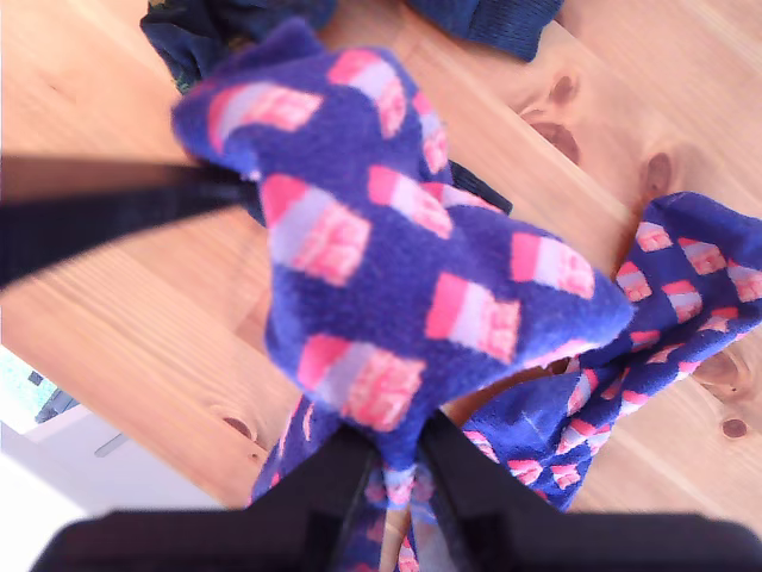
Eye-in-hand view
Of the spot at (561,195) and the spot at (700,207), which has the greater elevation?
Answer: It's the spot at (700,207).
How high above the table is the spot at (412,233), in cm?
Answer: Its height is 19 centimetres.
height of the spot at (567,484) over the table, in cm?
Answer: It's 2 centimetres up.
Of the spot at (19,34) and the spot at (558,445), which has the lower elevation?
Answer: It's the spot at (19,34).
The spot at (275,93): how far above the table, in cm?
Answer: Its height is 19 centimetres.
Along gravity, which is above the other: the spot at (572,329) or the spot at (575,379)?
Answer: The spot at (572,329) is higher.
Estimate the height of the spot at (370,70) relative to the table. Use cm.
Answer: Its height is 18 centimetres.
